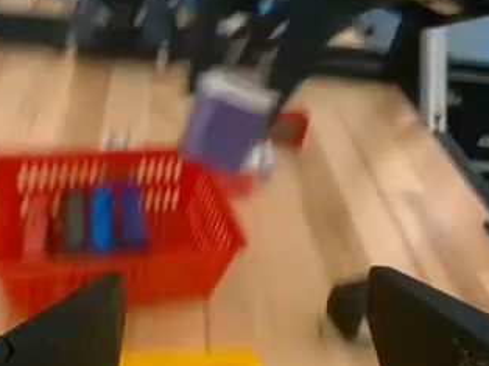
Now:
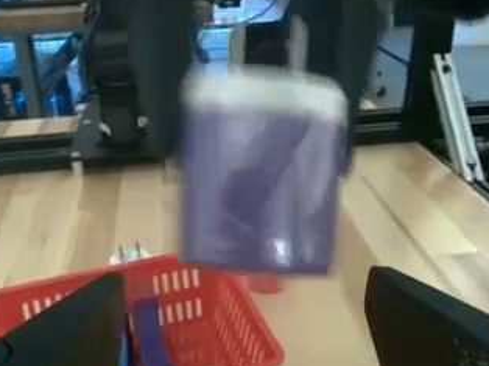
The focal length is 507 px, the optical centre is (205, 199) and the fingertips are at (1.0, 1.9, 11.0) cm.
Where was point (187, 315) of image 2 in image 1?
[164, 200]
